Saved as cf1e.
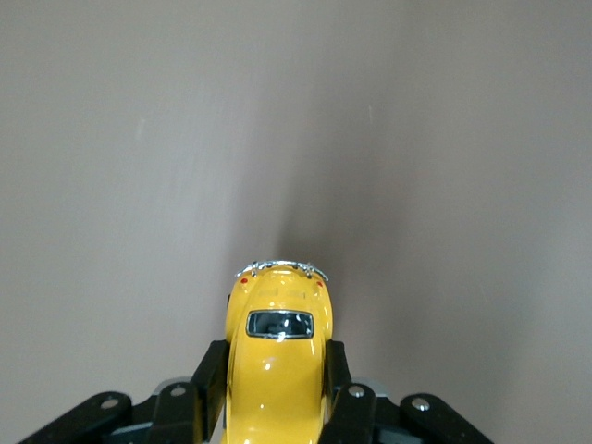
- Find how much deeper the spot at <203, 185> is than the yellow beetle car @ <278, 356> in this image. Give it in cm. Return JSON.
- {"estimate_cm": 14.1}
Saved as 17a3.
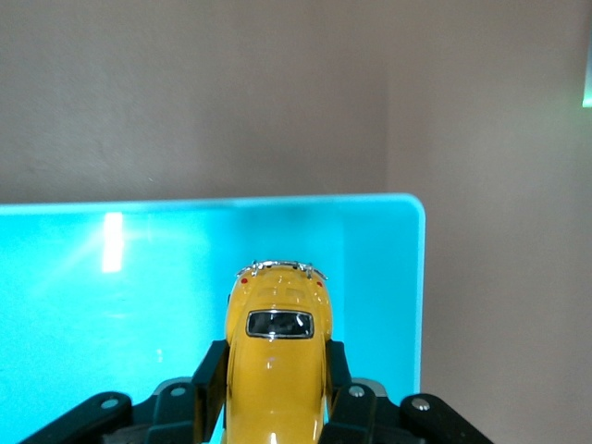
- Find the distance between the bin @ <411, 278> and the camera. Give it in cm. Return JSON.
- {"estimate_cm": 21.4}
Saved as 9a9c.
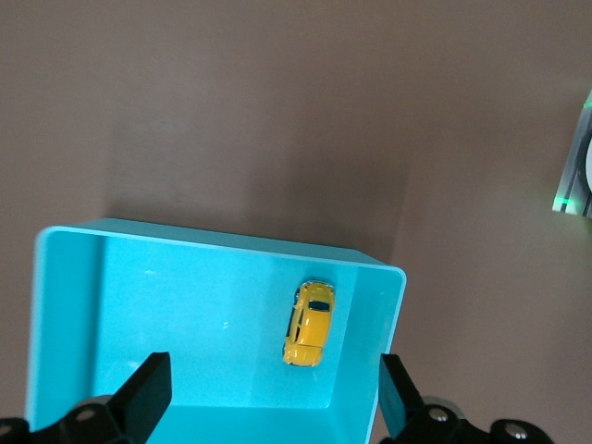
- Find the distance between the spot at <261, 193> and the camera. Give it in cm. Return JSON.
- {"estimate_cm": 40.9}
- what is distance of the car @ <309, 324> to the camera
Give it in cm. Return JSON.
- {"estimate_cm": 40.3}
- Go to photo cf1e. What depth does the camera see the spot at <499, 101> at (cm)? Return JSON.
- {"estimate_cm": 29.8}
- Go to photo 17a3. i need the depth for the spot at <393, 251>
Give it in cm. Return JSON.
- {"estimate_cm": 23.1}
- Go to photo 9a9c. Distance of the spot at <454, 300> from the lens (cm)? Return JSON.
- {"estimate_cm": 48.1}
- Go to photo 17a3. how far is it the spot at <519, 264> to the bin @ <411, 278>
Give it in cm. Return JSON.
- {"estimate_cm": 20.9}
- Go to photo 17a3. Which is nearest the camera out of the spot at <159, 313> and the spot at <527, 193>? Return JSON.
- {"estimate": "spot at <159, 313>"}
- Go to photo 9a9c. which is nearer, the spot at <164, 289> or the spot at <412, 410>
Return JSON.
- {"estimate": "spot at <412, 410>"}
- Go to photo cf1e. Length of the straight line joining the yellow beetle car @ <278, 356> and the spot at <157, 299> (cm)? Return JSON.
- {"estimate_cm": 17.6}
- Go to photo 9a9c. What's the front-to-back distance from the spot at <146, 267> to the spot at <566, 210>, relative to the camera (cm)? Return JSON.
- {"estimate_cm": 8.8}
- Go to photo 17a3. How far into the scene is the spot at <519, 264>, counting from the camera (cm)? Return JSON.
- {"estimate_cm": 35.6}
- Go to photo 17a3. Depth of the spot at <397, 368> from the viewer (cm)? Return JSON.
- {"estimate_cm": 23.3}
